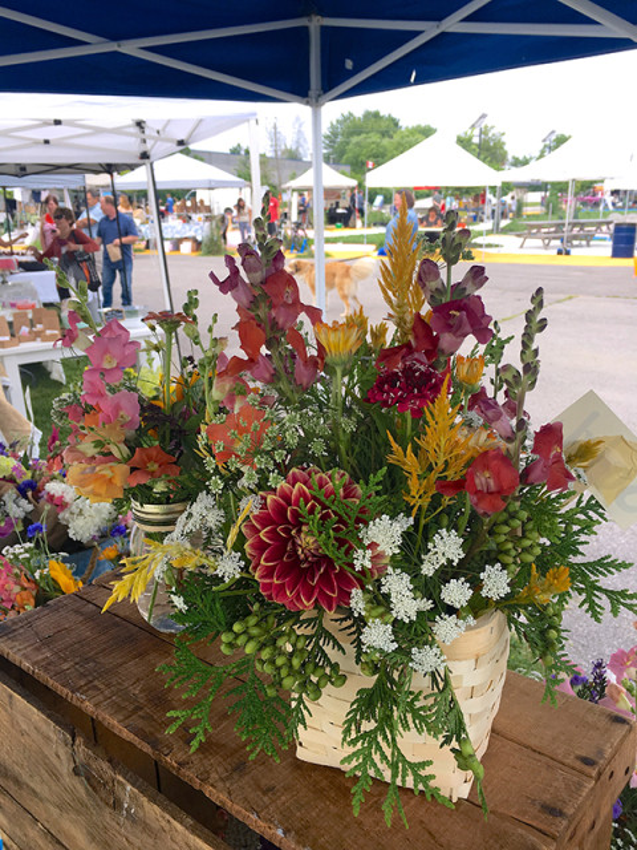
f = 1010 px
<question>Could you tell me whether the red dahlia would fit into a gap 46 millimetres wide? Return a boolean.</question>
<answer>false</answer>
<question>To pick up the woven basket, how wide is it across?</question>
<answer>191 millimetres</answer>
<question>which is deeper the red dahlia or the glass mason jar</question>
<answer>the glass mason jar</answer>
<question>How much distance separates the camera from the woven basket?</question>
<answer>885 millimetres</answer>
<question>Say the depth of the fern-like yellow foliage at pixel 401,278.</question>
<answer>878 millimetres</answer>
